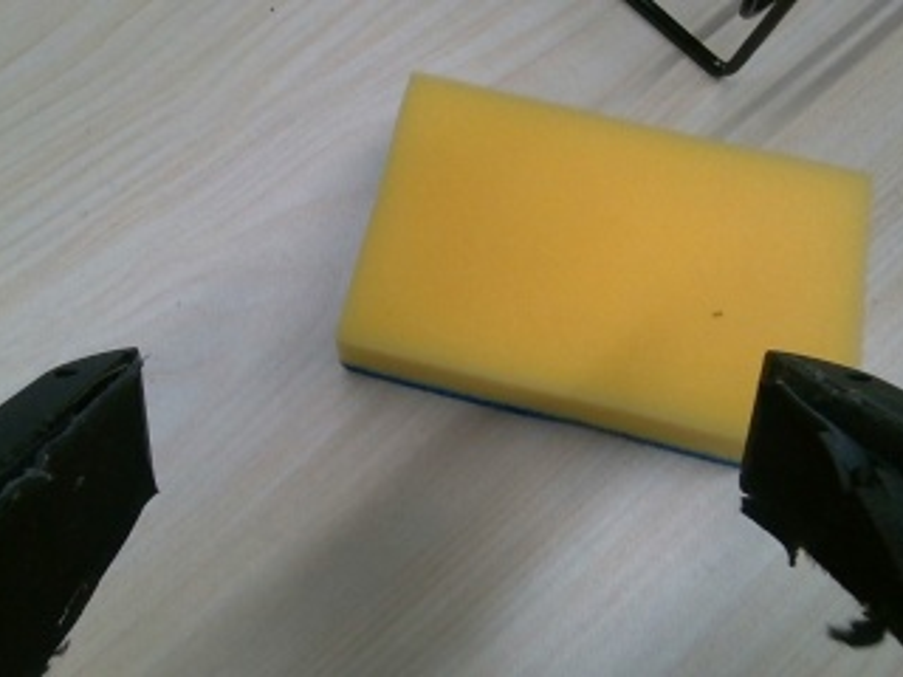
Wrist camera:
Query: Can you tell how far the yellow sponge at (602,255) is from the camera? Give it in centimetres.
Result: 13.7 centimetres from the camera.
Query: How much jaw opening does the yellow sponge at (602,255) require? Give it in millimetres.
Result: Around 71 millimetres across.
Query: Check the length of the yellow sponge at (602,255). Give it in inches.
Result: Estimated 4.3 inches.
